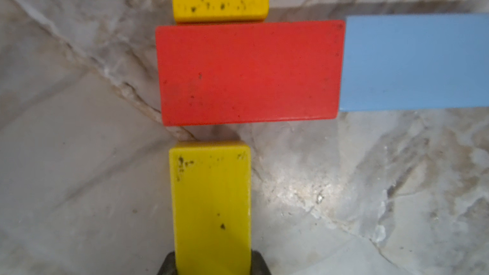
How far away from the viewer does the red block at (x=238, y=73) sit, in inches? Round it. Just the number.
3
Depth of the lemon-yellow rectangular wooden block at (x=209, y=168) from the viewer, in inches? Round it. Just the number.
3
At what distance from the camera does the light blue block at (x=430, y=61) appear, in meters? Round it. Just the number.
0.07
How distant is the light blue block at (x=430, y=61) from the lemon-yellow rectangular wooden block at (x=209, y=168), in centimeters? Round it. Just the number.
8
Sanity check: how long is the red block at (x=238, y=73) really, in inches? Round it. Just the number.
2
